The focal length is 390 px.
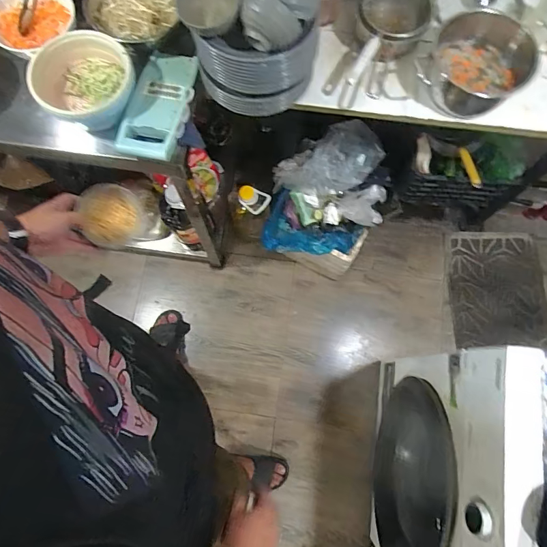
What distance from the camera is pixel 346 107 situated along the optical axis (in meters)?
0.90

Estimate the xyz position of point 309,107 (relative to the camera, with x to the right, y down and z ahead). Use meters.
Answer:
(0.084, -0.381, 0.901)

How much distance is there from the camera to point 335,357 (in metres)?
1.57

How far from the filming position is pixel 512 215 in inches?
68.99

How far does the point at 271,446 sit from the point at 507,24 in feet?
4.76

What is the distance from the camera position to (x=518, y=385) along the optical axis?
68.1 centimetres

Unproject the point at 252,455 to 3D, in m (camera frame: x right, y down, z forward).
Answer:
(-0.081, 0.686, 1.481)

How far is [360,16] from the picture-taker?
867 mm

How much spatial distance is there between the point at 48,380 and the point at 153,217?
1307 mm

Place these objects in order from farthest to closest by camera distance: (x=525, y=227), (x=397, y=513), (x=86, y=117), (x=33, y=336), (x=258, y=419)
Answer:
(x=525, y=227) → (x=258, y=419) → (x=397, y=513) → (x=86, y=117) → (x=33, y=336)

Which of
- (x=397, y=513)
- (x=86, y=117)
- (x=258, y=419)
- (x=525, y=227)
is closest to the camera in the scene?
(x=86, y=117)

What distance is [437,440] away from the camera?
1.01 meters

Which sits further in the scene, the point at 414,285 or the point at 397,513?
the point at 414,285

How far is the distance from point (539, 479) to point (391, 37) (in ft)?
2.94

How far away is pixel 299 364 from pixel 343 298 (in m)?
0.33

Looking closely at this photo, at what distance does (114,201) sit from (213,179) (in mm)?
833

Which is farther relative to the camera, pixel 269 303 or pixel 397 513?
pixel 269 303

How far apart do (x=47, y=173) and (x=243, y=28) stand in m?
1.09

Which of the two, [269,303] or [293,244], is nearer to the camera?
[293,244]

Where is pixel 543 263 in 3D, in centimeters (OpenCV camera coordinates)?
(118.9, -4.4, 173.0)

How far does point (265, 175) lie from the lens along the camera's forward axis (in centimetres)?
169.5

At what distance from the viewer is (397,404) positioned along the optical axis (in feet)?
3.76

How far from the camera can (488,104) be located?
86.7cm
